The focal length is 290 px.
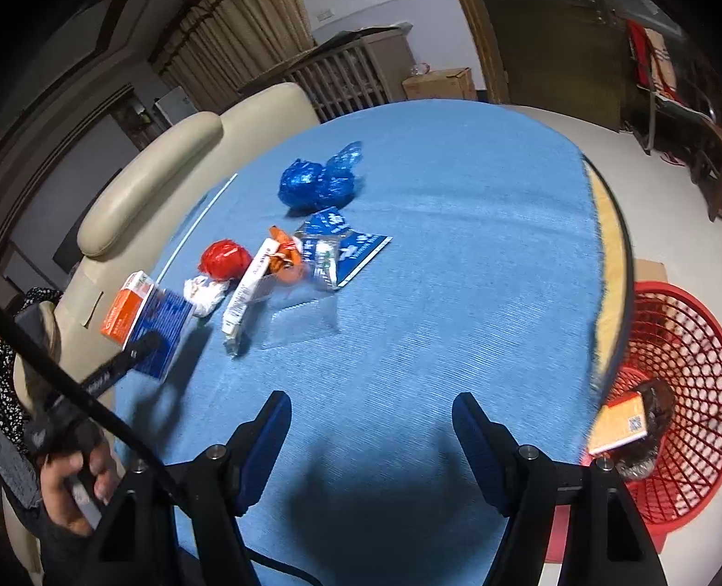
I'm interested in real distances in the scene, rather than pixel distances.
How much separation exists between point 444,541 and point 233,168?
0.919 metres

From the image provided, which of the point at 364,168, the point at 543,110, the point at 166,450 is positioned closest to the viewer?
the point at 166,450

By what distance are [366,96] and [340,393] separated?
221.3cm

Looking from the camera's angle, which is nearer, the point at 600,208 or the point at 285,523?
the point at 285,523

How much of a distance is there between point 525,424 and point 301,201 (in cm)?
33.3

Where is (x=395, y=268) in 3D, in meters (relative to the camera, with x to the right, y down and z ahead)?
(0.030, -0.021, 0.244)

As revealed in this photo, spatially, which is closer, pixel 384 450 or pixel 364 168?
pixel 384 450

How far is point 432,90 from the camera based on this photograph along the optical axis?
65.67 inches

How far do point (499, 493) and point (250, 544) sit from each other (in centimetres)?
19.5

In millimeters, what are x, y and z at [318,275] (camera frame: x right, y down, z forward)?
(-39, -16, 257)

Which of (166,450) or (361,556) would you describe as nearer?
(361,556)

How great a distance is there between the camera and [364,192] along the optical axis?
0.346m

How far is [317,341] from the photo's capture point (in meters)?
0.230

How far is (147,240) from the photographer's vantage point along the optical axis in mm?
584

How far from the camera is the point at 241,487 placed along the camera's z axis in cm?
6.1

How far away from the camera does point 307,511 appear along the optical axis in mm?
145

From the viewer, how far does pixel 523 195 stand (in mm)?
242

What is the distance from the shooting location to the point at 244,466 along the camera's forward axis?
0.067 metres

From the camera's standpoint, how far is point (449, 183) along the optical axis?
294mm

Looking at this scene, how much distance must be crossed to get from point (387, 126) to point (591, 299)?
480 mm

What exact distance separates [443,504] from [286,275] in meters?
0.233

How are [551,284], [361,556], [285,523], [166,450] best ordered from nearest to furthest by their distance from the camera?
[361,556] < [285,523] < [551,284] < [166,450]

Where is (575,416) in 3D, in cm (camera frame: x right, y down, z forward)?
(12.6, 7.0, 11.9)
